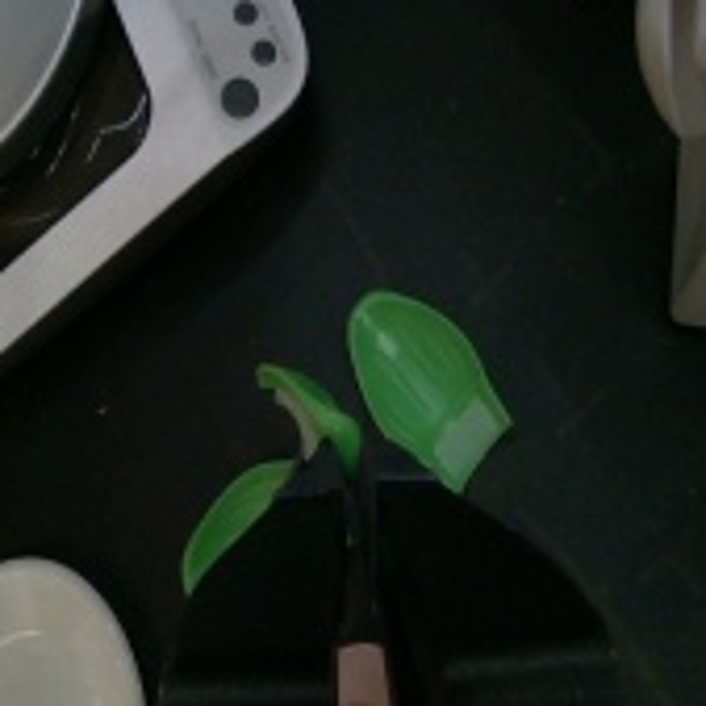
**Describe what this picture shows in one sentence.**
A black gripper is near some green leaf-like pieces over a dark surface, with a pale appliance holding a pan at the top left and other pale objects at the edges.

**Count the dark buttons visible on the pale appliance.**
There are three dark buttons visible.

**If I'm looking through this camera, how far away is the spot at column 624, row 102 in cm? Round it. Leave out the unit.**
21

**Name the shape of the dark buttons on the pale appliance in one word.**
Round

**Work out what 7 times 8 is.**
7 times 8 is 56.

